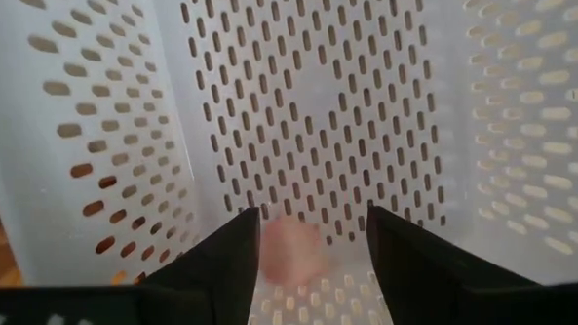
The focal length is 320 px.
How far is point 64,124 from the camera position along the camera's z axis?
8.2 cm

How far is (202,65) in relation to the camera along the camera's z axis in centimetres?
13.9

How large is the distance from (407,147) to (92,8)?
0.13 meters

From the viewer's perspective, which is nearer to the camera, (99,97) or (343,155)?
(99,97)

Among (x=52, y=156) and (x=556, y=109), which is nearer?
(x=52, y=156)

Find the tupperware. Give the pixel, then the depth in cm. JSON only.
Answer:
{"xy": [301, 105], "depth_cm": 14.2}

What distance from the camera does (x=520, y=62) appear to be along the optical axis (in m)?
0.11

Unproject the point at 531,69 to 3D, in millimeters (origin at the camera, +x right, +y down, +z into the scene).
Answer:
(79, -30, 102)

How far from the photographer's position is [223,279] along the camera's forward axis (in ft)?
0.21

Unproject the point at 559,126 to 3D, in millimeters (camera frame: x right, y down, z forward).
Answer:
(83, -11, 96)

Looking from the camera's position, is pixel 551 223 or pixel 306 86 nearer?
pixel 551 223

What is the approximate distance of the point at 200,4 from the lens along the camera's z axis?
0.444 feet

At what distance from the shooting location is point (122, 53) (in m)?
0.11

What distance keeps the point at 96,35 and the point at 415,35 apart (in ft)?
0.40

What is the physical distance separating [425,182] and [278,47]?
9.2 centimetres

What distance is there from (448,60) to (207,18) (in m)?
0.11

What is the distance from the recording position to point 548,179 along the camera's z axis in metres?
0.10

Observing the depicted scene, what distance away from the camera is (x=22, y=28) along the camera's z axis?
74mm
